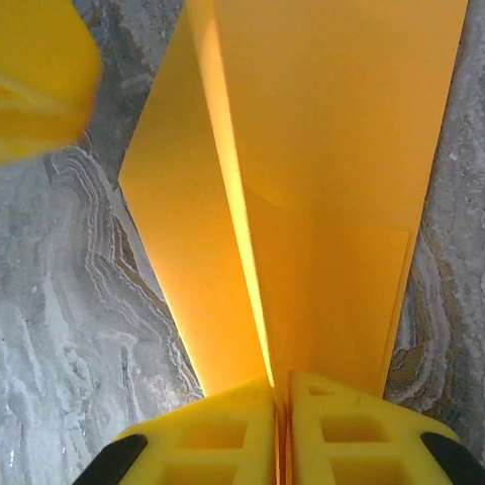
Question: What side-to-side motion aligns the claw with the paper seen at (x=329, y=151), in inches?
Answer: right 0.5 inches

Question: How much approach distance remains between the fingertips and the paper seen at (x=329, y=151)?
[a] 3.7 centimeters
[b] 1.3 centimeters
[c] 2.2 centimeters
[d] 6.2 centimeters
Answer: [a] 3.7 centimeters

